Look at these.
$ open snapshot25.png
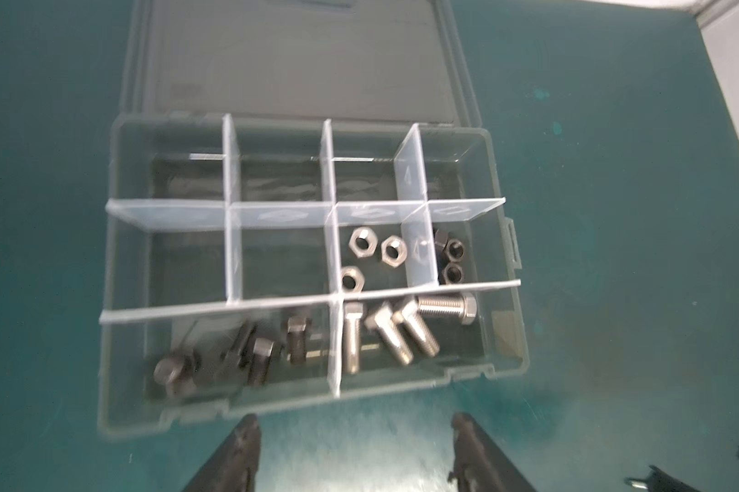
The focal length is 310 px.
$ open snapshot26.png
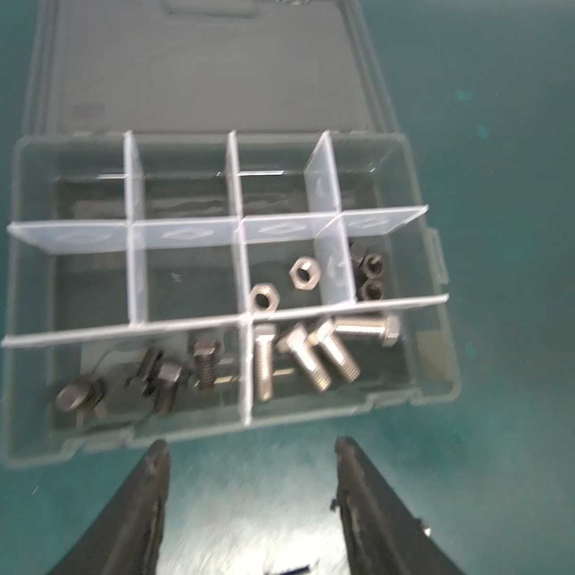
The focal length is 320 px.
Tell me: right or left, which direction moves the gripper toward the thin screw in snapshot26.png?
Right.
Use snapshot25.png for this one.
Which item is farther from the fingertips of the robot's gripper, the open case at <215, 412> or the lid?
The lid.
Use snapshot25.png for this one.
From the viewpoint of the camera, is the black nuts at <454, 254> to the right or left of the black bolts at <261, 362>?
Right.
